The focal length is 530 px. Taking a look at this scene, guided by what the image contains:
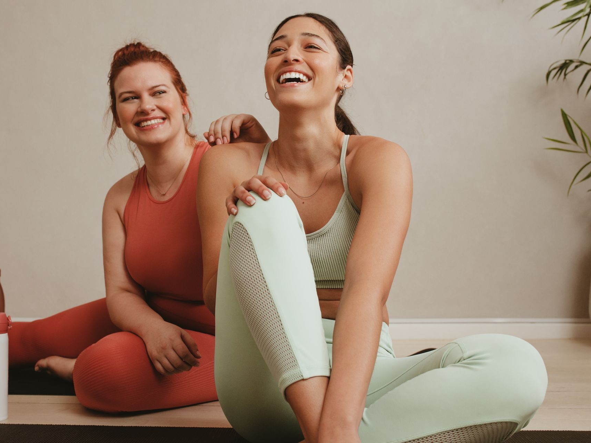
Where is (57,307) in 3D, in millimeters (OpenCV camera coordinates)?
(-1281, 461, 2830)

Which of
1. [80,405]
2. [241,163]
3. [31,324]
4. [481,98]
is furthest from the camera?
[481,98]

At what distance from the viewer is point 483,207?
2777 millimetres

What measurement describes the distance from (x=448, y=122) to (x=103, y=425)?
2.21 m

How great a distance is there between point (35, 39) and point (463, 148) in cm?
235

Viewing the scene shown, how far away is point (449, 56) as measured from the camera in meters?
2.77

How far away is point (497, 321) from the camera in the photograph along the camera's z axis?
9.16 feet

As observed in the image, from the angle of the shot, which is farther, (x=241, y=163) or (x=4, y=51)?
(x=4, y=51)

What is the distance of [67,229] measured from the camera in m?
2.83

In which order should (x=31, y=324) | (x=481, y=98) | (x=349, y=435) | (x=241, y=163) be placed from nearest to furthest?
(x=349, y=435) < (x=241, y=163) < (x=31, y=324) < (x=481, y=98)

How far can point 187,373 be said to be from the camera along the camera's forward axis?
4.87ft

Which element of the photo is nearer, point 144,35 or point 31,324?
point 31,324

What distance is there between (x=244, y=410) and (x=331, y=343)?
0.70ft

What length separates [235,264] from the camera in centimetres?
88

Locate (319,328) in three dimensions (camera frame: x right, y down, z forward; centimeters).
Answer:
(4, 17, 84)

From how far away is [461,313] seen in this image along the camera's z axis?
280cm

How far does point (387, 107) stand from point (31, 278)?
2.11 metres

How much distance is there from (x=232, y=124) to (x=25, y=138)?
77.9 inches

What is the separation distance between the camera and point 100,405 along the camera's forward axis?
137 cm

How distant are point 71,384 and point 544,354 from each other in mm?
1912

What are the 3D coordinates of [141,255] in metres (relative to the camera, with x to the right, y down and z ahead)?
(-0.46, 0.10, 1.57)

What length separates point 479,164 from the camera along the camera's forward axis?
2.77 meters

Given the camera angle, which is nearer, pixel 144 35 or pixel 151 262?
pixel 151 262
